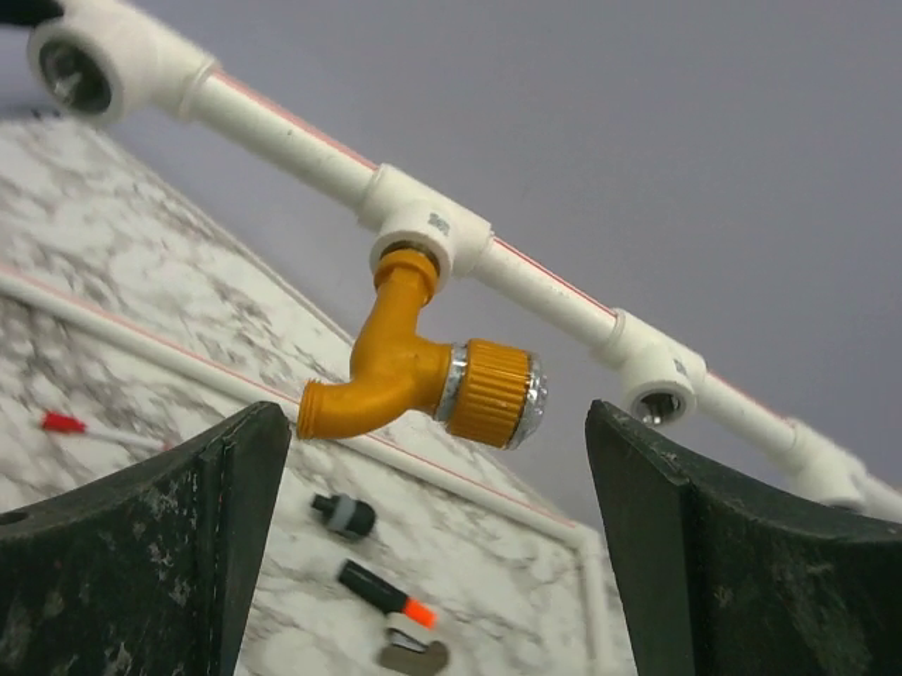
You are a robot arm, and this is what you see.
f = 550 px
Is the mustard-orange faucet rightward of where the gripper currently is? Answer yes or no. yes
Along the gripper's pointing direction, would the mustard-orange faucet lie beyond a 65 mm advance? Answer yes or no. no
